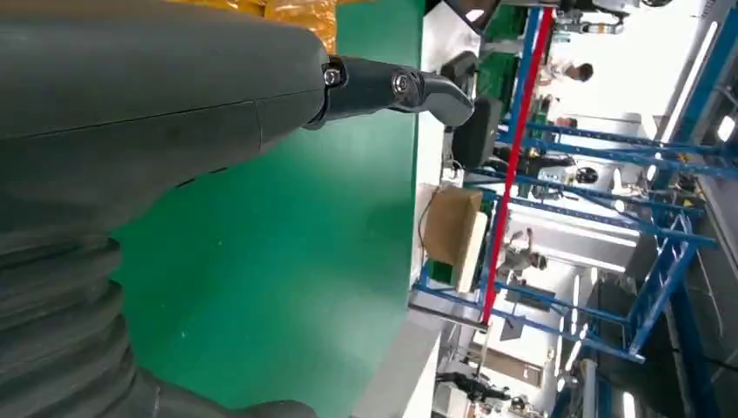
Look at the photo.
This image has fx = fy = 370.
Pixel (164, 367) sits 34.3 cm from the camera.
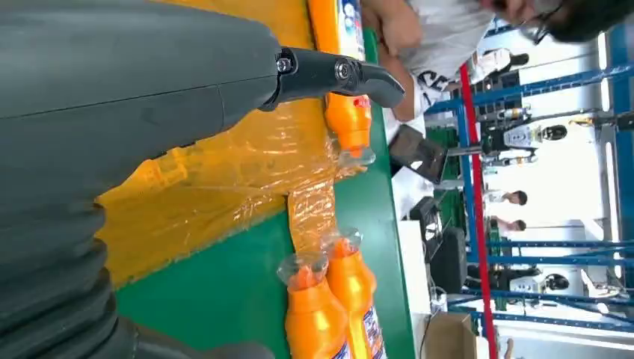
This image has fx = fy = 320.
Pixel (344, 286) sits 41.3 cm from the camera.
